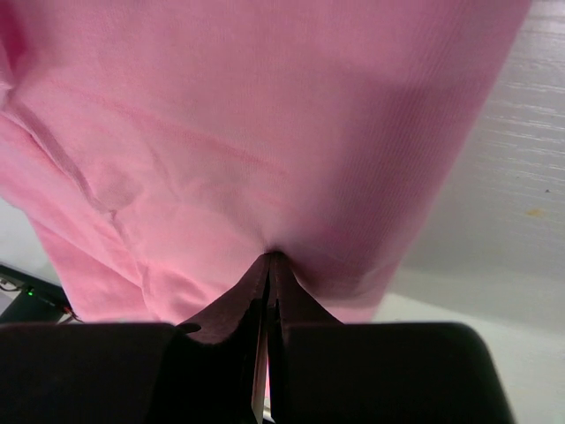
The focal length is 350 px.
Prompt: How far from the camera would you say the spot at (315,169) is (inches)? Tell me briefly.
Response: The range from the camera to the spot at (315,169) is 3.8in.

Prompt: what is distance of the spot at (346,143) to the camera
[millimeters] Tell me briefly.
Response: The spot at (346,143) lies at roughly 86mm from the camera.

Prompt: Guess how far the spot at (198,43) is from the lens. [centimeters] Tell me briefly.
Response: The depth of the spot at (198,43) is 8.0cm.

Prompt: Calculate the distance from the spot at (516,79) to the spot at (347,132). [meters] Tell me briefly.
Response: The spot at (516,79) and the spot at (347,132) are 0.035m apart.

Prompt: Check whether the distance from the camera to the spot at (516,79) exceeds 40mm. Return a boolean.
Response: True

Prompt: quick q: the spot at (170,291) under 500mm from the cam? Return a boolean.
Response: True

